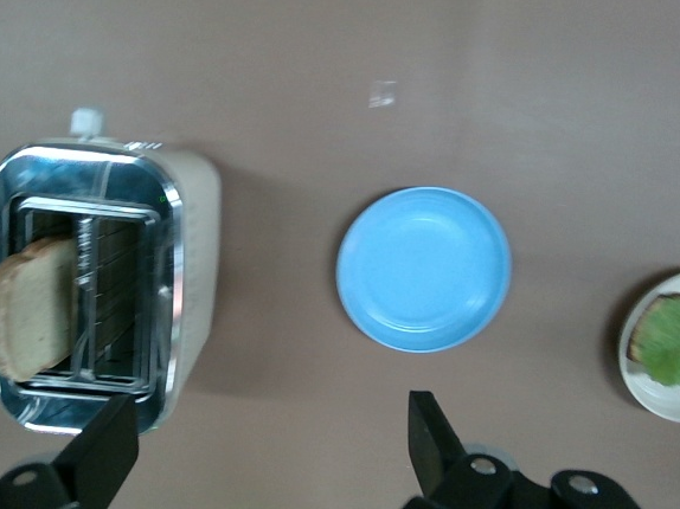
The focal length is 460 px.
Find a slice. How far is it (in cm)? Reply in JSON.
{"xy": [29, 308], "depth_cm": 33.9}
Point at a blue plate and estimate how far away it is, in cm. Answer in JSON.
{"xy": [423, 259], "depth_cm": 54.4}
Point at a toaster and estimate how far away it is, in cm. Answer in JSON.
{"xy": [136, 201], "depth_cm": 35.1}
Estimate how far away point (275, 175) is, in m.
0.532
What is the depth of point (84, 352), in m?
0.380
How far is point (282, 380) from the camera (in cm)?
57.6
